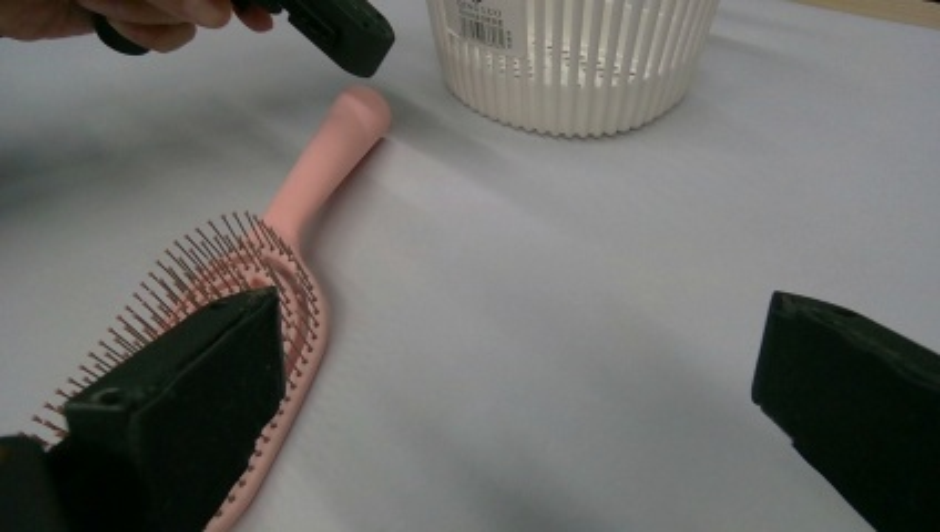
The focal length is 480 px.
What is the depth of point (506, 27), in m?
0.21
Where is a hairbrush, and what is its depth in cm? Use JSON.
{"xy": [280, 260], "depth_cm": 19.2}
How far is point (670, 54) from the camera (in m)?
0.22
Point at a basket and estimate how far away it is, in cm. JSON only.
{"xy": [577, 54], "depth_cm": 21.0}
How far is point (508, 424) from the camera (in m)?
0.16
